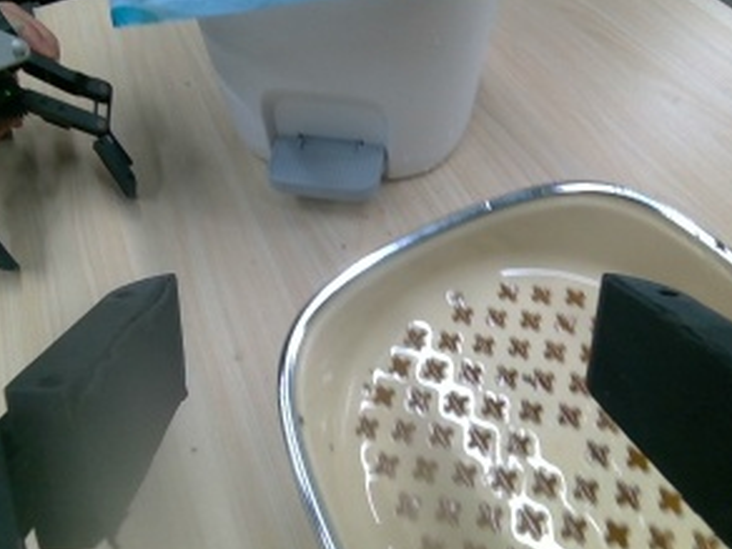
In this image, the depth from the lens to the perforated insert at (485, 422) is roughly 6.6 inches.
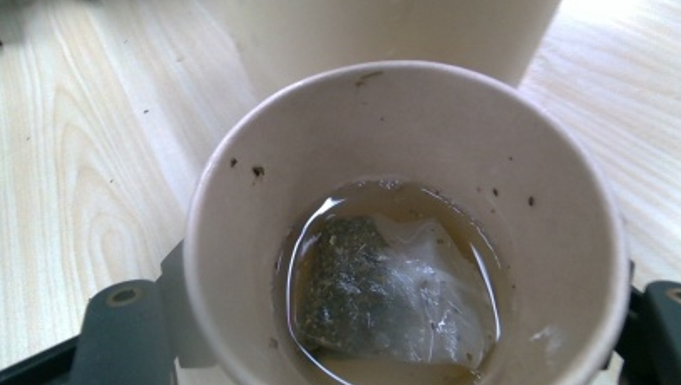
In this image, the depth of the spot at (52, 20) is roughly 11.9 inches.
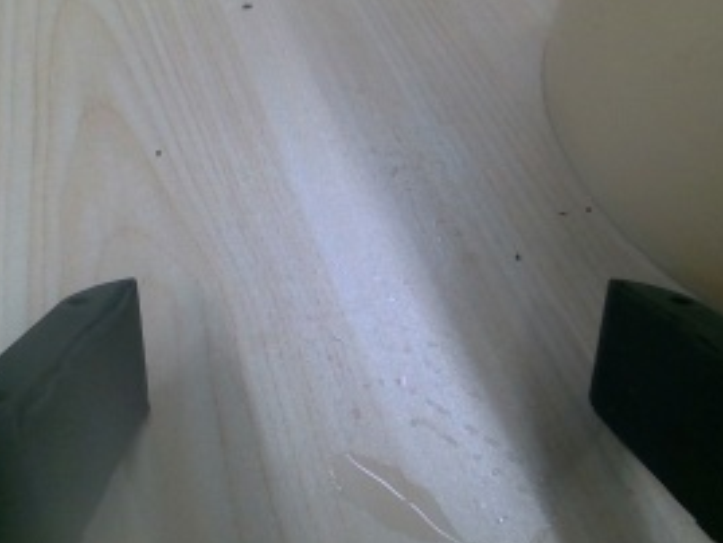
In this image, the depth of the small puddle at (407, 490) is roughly 3.8 inches.
